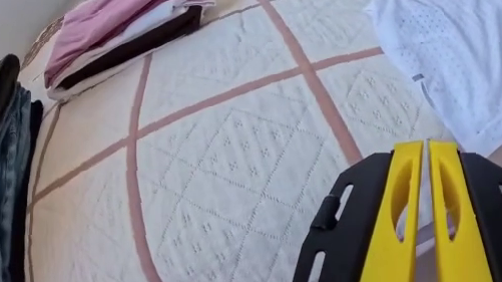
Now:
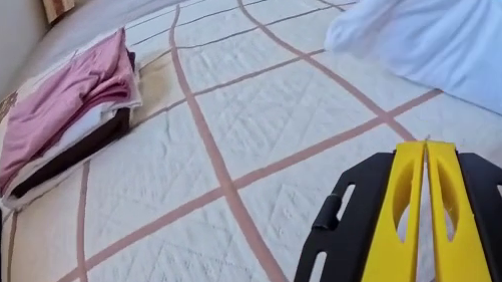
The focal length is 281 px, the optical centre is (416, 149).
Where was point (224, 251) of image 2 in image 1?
[297, 119]
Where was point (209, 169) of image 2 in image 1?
[287, 53]
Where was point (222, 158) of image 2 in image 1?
[301, 46]
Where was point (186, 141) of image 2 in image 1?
[263, 33]
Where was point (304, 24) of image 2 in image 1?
out of view
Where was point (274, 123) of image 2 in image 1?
[352, 24]
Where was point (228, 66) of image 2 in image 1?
out of view
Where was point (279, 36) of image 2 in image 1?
out of view
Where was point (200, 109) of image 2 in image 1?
[277, 11]
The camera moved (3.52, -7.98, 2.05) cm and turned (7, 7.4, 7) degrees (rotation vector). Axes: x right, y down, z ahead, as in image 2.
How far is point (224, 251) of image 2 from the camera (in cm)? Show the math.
In image 1: (297, 119)
Lens distortion: too large to triangulate
Depth: about 22.4 cm
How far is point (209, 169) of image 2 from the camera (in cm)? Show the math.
In image 1: (287, 53)
Lens distortion: too large to triangulate
Depth: about 27.8 cm
